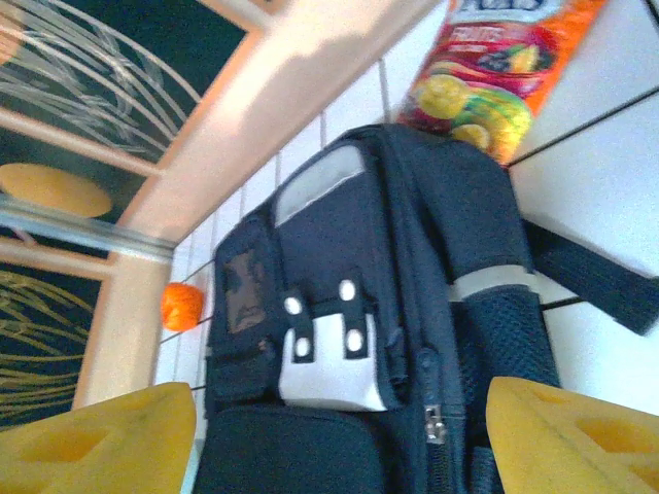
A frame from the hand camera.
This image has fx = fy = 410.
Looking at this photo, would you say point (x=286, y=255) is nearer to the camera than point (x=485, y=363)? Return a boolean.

False

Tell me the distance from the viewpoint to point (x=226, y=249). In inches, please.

~17.5 in.

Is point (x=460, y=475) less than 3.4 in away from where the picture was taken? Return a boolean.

False

